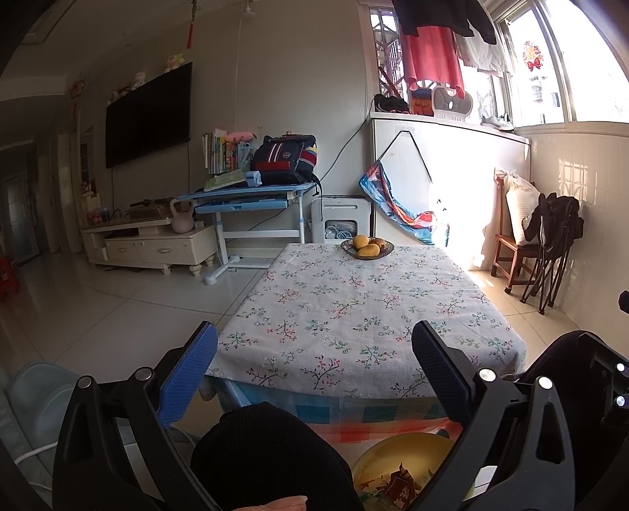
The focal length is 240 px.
Roughly how far is pixel 219,231 from the floral tablecloth near 353,314 in the actual scene? Give it in metres. Roughly is fine. Just the number.
Answer: 1.4
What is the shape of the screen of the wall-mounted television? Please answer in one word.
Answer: Rectangular
What distance is pixel 219,231 from the camera at? Give it in metres. Roughly is fine. Just the number.
Answer: 1.6
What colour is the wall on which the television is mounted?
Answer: The wall is white.
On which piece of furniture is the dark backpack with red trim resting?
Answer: On the light blue desk
The TV cabinet near 149,243 — depth? Give it in metres. Roughly is fine. Just the number.
Answer: 1.5
